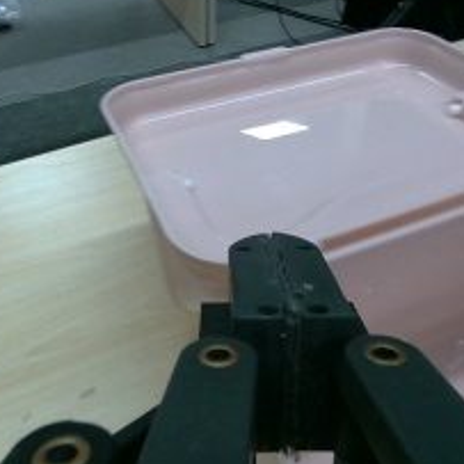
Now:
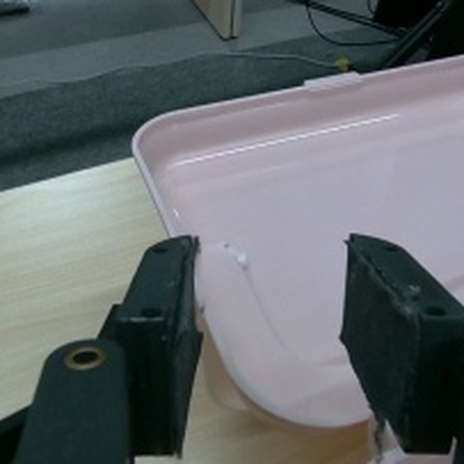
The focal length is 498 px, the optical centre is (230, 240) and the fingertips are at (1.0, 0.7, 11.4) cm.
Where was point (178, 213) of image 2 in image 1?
[143, 158]
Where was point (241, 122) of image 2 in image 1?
[190, 88]
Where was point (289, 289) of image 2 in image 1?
[225, 203]
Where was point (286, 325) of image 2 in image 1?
[222, 226]
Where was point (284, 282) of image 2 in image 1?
[222, 199]
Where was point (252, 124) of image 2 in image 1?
[199, 88]
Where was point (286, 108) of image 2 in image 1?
[228, 76]
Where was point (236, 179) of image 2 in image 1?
[188, 131]
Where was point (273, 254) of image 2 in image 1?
[217, 180]
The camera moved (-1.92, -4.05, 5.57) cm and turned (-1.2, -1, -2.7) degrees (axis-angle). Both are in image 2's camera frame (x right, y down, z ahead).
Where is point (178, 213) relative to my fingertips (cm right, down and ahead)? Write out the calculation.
In image 1: (143, 158)
Lens distortion: small
With the camera's turn undone = (143, 158) rotated by (1.2, 1, 2.7) degrees = (156, 144)
Shift in y = 144 - 213 = -69 px
Pixels from centre = 144 - 240 = -96 px
Depth = (focal length × move down - pixels from centre × move ahead) / shift = (498 × (-4.05) - (-96) × 5.57) / (-69) = (-2016.9 - (-534.72)) / (-69) = -1482.18 / (-69) = 21.5 cm
Right of the camera = (x - centre x) × depth / focal length = (178 - 230) × 21.5 / 498 = -2.2 cm
Down from the camera = (y - centre y) × depth / focal length = (213 - 240) × 21.5 / 498 = -1.2 cm
Offset = (right, down, depth) - fingertips = (-2.2, -1.2, 21.5) - (1.0, 0.7, 11.4) = (-3.2, -1.9, 10.1) cm
Between the fingers? no
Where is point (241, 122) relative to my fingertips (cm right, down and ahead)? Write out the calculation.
In image 1: (190, 88)
Lens distortion: small
With the camera's turn undone = (190, 88) rotated by (1.2, 1, 2.7) degrees = (206, 75)
Shift in y = 75 - 122 = -47 px
Pixels from centre = 75 - 240 = -165 px
Depth = (focal length × move down - pixels from centre × move ahead) / shift = (498 × (-4.05) - (-165) × 5.57) / (-47) = (-2016.9 - (-919.05)) / (-47) = -1097.85 / (-47) = 23.4 cm
Right of the camera = (x - centre x) × depth / focal length = (241 - 230) × 23.4 / 498 = 0.5 cm
Down from the camera = (y - centre y) × depth / focal length = (122 - 240) × 23.4 / 498 = -5.5 cm
Offset = (right, down, depth) - fingertips = (0.5, -5.5, 23.4) - (1.0, 0.7, 11.4) = (-0.5, -6.2, 12.0) cm
Between the fingers? no
